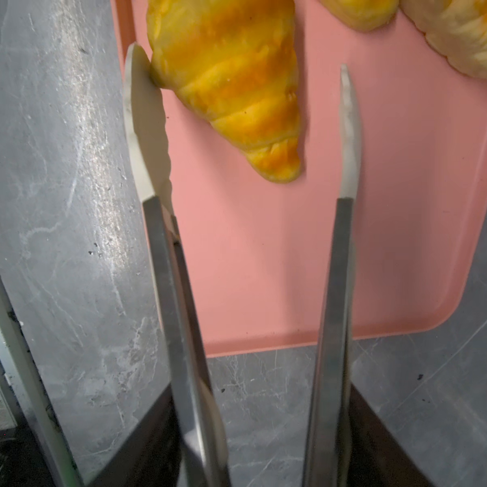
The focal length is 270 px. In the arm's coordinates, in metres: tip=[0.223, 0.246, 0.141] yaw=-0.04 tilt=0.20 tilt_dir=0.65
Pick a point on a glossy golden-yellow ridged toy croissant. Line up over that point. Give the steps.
Glossy golden-yellow ridged toy croissant: at (221, 44)
Going straight down, the gripper lands at: (228, 246)
Error right in the image ≈ -0.004 m
Error up in the image ≈ 0.116 m
Image right, in the arm's axes = (cos(yaw), sin(yaw)) = (cos(-0.04), sin(-0.04)) = (0.999, -0.040)
Image up, in the arm's axes = (-sin(yaw), cos(yaw)) = (0.040, 0.999)
Move = error right × image right + error up × image up = -0.004 × (0.999, -0.040) + 0.116 × (0.040, 0.999) = (0.001, 0.116) m
Goal = tip + move = (0.223, 0.246) + (0.001, 0.116) = (0.224, 0.362) m
Length of the move = √(0.001² + 0.116²) = 0.116 m
Already lined up (within 0.02 m)? 0.116 ≥ 0.02, so no
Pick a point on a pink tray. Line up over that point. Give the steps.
Pink tray: at (254, 227)
Going straight down, the gripper lands at: (228, 246)
Error right in the image ≈ 0.020 m
Error up in the image ≈ 0.014 m
Image right, in the arm's axes = (cos(yaw), sin(yaw)) = (cos(-0.04), sin(-0.04)) = (0.999, -0.040)
Image up, in the arm's axes = (-sin(yaw), cos(yaw)) = (0.040, 0.999)
Move = error right × image right + error up × image up = 0.020 × (0.999, -0.040) + 0.014 × (0.040, 0.999) = (0.021, 0.013) m
Goal = tip + move = (0.223, 0.246) + (0.021, 0.013) = (0.244, 0.259) m
Length of the move = √(0.021² + 0.013²) = 0.025 m
Already lined up (within 0.02 m)? 0.025 ≥ 0.02, so no
